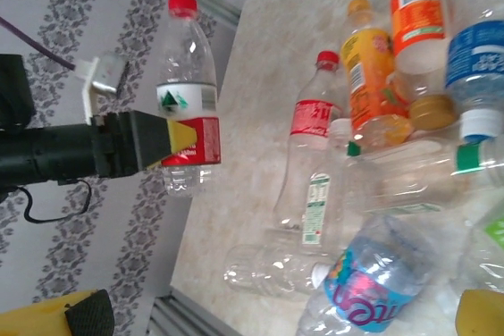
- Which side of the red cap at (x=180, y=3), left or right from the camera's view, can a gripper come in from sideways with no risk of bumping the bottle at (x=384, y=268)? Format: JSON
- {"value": "left"}
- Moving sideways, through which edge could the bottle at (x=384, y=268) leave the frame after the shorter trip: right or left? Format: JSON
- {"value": "right"}
